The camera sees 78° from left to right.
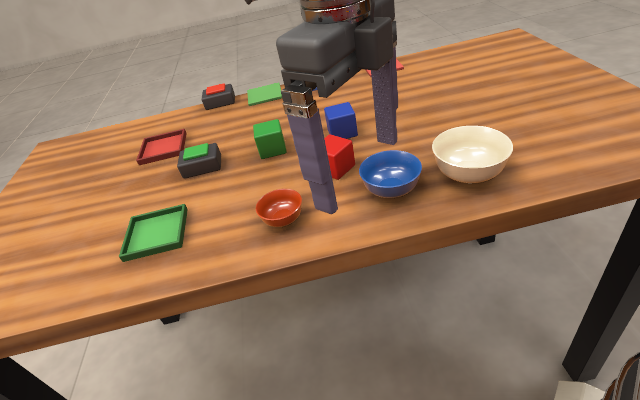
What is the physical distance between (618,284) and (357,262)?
0.636 m

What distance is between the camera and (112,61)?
14.043ft

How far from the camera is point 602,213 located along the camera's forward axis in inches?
60.54

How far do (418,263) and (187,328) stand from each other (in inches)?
35.60

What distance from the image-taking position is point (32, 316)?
1.914 feet

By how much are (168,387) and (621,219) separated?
175.2 cm

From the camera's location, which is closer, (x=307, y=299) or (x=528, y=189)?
(x=528, y=189)

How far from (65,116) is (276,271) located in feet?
11.518

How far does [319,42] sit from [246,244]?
1.277 feet

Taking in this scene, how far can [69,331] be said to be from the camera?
1.895 feet

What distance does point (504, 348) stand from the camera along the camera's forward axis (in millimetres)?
1207

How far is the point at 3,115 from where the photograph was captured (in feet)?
11.725

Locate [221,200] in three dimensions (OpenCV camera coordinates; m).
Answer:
(-0.181, 0.001, 0.720)

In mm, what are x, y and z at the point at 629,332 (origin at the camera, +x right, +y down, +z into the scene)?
(929, 398, 1179)

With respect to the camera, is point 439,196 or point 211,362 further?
point 211,362

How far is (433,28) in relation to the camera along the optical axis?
132.59 inches

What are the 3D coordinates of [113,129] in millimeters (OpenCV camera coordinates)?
(-546, -186, 1039)

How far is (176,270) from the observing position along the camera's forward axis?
604 millimetres

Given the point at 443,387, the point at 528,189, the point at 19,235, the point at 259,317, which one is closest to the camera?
the point at 528,189

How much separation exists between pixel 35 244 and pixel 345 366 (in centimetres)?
92.0

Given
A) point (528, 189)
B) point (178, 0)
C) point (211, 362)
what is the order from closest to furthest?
point (528, 189) < point (211, 362) < point (178, 0)

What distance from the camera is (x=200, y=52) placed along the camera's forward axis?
3.983 metres
